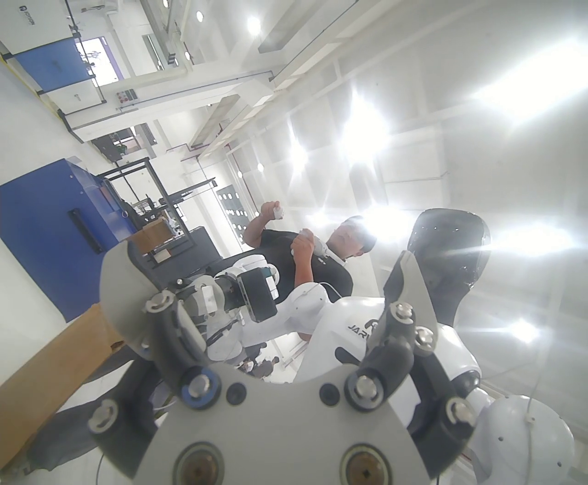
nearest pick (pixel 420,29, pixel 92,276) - Pixel 92,276
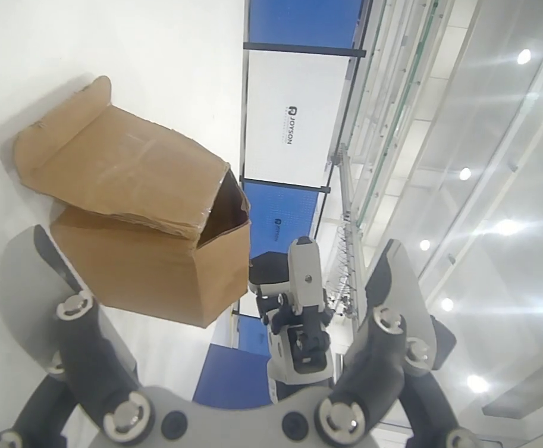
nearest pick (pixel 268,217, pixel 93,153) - Pixel 93,153
